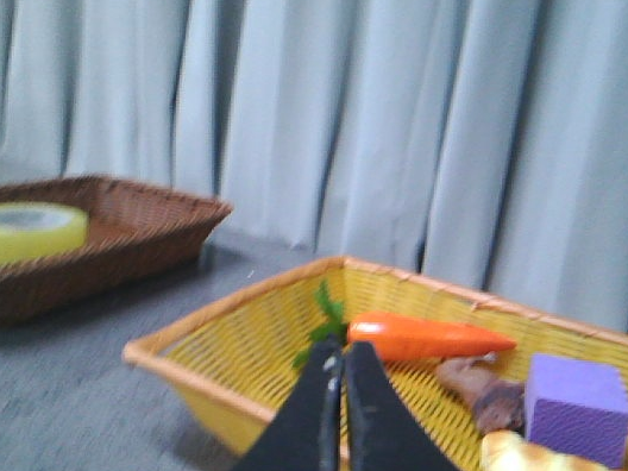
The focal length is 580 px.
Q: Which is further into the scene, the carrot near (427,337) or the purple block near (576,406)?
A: the carrot
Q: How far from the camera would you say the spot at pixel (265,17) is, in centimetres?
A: 77.3 centimetres
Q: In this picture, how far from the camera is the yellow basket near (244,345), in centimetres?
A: 45.6 centimetres
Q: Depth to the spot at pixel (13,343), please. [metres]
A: 0.496 metres
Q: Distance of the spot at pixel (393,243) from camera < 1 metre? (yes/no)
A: yes
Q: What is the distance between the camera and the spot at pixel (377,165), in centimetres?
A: 70.7 centimetres
